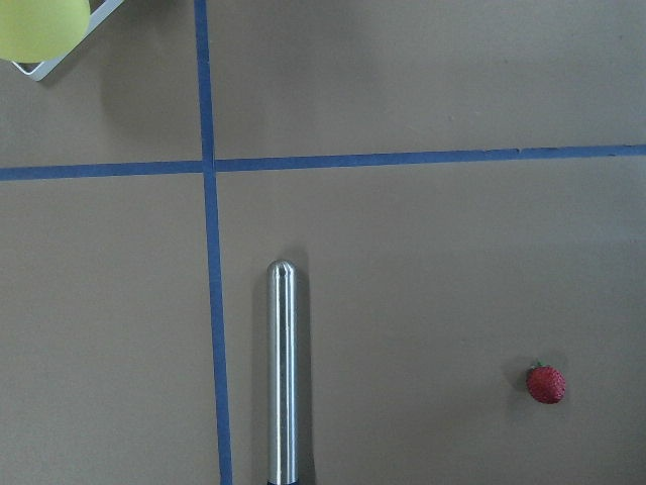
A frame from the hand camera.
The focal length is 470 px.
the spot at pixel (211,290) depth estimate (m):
0.380
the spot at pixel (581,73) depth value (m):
0.415
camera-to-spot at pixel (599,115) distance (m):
0.417
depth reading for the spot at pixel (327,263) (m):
0.390
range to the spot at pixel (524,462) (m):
0.409
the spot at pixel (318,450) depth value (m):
0.389
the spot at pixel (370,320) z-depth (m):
0.394
